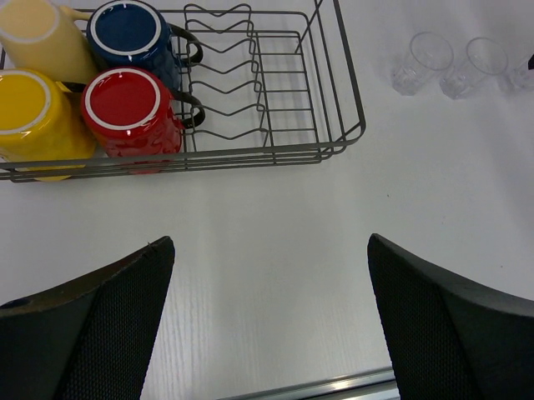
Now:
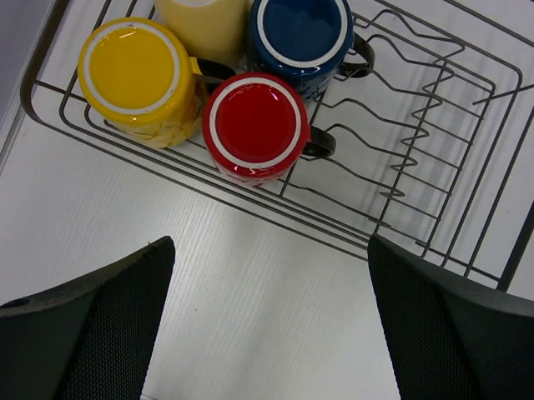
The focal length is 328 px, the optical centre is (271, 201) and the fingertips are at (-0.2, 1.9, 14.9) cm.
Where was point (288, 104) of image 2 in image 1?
[141, 77]
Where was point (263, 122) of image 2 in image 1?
[129, 96]
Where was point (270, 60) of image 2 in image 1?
[115, 58]
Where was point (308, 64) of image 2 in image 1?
[144, 48]
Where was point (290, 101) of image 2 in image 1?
[142, 74]
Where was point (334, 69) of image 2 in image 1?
[166, 47]
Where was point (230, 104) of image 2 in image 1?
[99, 95]
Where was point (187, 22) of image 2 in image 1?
[40, 57]
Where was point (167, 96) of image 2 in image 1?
[46, 108]
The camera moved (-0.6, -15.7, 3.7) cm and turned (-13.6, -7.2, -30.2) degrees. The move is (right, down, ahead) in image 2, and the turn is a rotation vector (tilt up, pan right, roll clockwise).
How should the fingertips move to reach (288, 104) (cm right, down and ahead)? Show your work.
Same point in image 1: (141, 77)
Lens distortion: small
Without the rotation = (141, 77) rotated by (13.6, 7.2, 30.2) degrees = (279, -61)
Disparity in y = -61 - 104 = -165 px
Pixels from centre = -61 - 201 = -262 px
Depth = (focal length · move down - pixels from centre · move ahead) / disparity = (328 · (-15.7) - (-262) · 3.7) / (-165) = (-5149.6 - (-969.4)) / (-165) = -4180.2 / (-165) = 25.3 cm
Right of the camera = (x - centre x) · depth / focal length = (288 - 271) · 25.3 / 328 = 1.3 cm
Down from the camera = (y - centre y) · depth / focal length = (104 - 201) · 25.3 / 328 = -7.5 cm
From the fingertips = (right, down, depth) - fingertips = (1.3, -7.5, 25.3) - (-0.2, 1.9, 14.9) = (1.5, -9.4, 10.4) cm
Would closing now pinch that exact spot? no
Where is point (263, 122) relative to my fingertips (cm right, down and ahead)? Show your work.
Same point in image 1: (129, 96)
Lens distortion: small
Without the rotation = (129, 96) rotated by (13.6, 7.2, 30.2) degrees = (257, -45)
Disparity in y = -45 - 122 = -167 px
Pixels from centre = -45 - 201 = -246 px
Depth = (focal length · move down - pixels from centre · move ahead) / disparity = (328 · (-15.7) - (-246) · 3.7) / (-167) = (-5149.6 - (-910.2)) / (-167) = -4239.4 / (-167) = 25.4 cm
Right of the camera = (x - centre x) · depth / focal length = (263 - 271) · 25.4 / 328 = -0.6 cm
Down from the camera = (y - centre y) · depth / focal length = (122 - 201) · 25.4 / 328 = -6.1 cm
From the fingertips = (right, down, depth) - fingertips = (-0.6, -6.1, 25.4) - (-0.2, 1.9, 14.9) = (-0.4, -8.0, 10.5) cm
Would closing now pinch that exact spot? no
